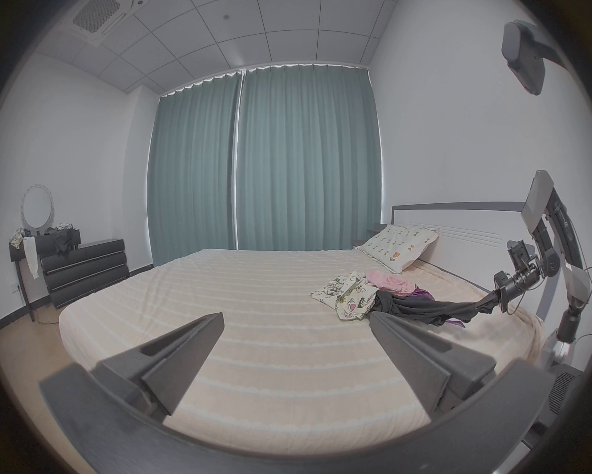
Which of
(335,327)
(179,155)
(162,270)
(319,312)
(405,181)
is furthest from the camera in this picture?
(179,155)

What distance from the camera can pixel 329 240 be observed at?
1.895 m

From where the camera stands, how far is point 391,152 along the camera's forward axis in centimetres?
144.5

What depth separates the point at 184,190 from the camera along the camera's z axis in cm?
188.3

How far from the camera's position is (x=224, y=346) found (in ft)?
1.252

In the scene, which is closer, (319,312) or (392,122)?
(319,312)

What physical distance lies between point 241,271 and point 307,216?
3.610 feet

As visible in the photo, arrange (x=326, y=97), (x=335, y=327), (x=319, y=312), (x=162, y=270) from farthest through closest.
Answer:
(x=326, y=97), (x=162, y=270), (x=319, y=312), (x=335, y=327)

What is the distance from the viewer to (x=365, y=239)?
1.924 meters

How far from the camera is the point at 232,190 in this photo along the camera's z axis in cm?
184.2

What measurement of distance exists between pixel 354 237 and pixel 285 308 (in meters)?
1.558

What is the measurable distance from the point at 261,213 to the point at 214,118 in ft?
4.916

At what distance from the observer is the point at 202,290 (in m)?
0.710

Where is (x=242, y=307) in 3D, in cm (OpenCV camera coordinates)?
(-21.4, 28.2, 59.2)

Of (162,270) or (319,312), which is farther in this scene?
(162,270)

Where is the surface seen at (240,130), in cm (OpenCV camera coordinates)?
(-69.4, -134.4, 172.5)

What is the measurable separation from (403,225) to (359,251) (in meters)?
0.484

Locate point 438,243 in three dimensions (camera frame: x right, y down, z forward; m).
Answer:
(0.964, 0.042, 0.852)

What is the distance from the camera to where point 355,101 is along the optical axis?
1.601m

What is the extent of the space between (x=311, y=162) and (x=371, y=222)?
1033 mm

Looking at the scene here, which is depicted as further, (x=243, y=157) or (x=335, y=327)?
(x=243, y=157)

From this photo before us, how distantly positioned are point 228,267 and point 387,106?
2272 mm

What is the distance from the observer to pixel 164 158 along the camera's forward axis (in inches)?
71.38
